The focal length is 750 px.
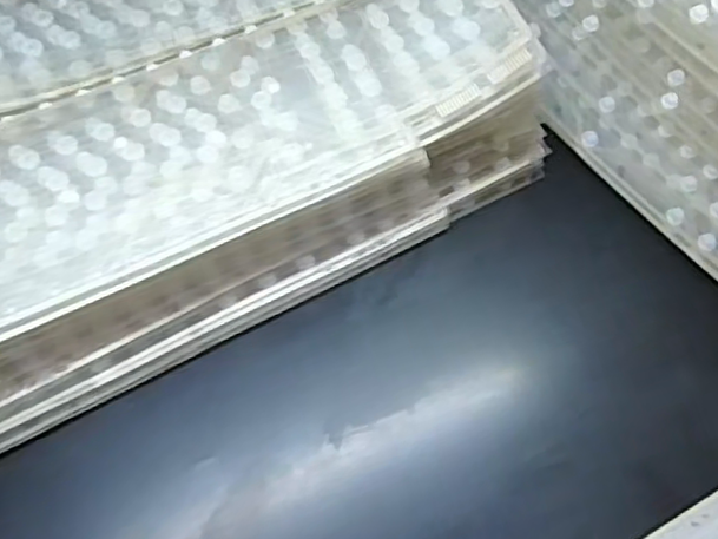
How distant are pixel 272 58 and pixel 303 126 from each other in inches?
2.03

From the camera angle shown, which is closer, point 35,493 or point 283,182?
point 283,182

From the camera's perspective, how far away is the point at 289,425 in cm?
42.2

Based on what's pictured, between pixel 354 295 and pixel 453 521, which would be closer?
pixel 453 521

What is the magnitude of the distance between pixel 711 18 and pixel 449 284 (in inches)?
8.57

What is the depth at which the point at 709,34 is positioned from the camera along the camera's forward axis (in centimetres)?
40.2

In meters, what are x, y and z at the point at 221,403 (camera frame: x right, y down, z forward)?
(-0.072, 0.071, 0.429)

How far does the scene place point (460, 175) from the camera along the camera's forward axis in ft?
1.473

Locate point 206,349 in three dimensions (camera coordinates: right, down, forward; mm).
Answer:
(-82, 43, 442)

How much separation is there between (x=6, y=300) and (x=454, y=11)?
0.263m

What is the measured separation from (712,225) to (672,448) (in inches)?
5.20

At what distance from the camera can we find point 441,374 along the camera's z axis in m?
0.430

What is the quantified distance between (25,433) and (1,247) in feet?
0.343

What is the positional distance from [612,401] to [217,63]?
11.34 inches

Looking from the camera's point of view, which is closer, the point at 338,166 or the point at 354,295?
the point at 338,166

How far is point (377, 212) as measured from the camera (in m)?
0.438

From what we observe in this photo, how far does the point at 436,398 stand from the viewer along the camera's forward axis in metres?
0.423

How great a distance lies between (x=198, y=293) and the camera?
420 millimetres

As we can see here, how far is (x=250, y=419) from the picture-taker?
425 millimetres

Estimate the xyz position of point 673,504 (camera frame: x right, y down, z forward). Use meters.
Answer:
(0.169, 0.125, 0.395)

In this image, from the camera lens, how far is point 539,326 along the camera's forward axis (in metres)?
0.436
